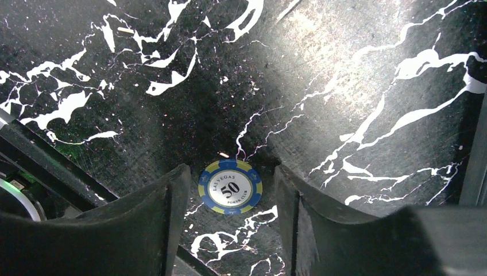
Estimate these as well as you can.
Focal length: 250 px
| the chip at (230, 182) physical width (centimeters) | 4.0 |
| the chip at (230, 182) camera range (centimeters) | 15.3 |
